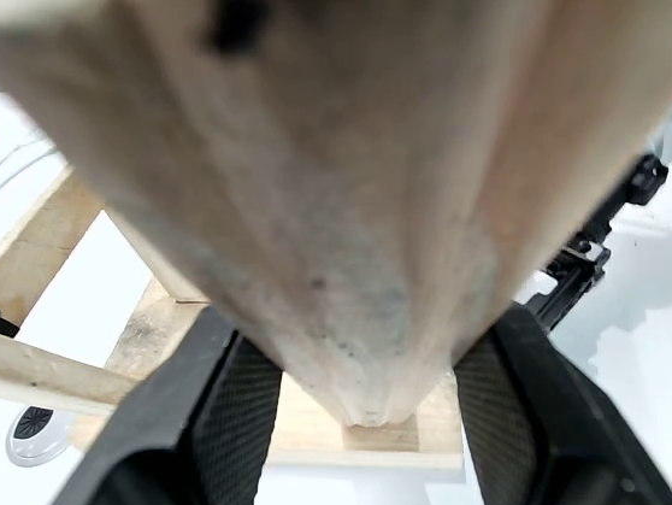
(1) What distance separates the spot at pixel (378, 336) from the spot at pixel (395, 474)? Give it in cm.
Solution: Roughly 18.0 cm in a straight line.
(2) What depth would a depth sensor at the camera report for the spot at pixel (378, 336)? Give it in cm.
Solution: I'd estimate 6.5 cm.
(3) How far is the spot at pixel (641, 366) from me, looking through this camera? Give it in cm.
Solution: That's 21.7 cm.
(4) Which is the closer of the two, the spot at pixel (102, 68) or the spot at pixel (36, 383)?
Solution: It looks like the spot at pixel (102, 68) is nearer.
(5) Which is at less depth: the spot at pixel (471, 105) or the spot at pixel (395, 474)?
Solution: The spot at pixel (471, 105) is closest.
